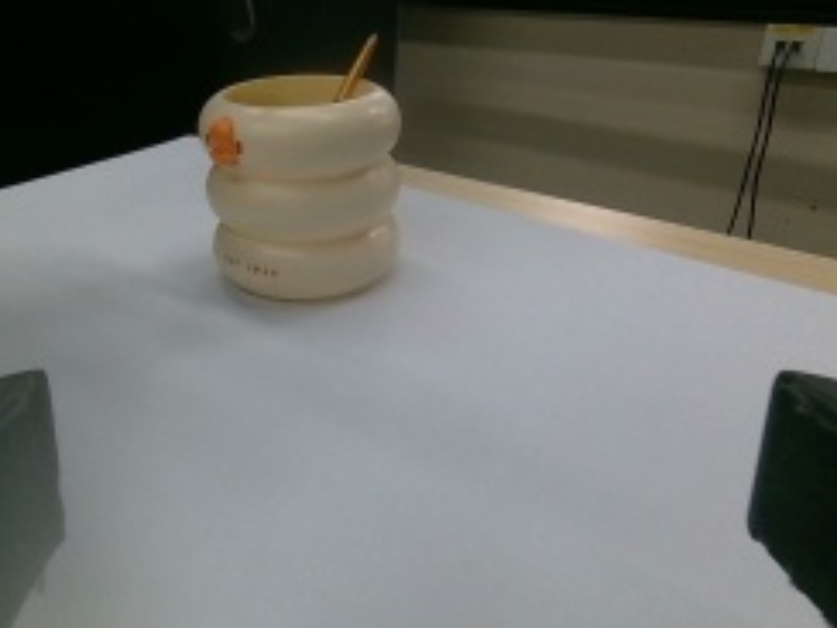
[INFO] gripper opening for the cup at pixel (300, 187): 0.097 metres
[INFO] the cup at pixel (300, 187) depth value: 0.355 metres
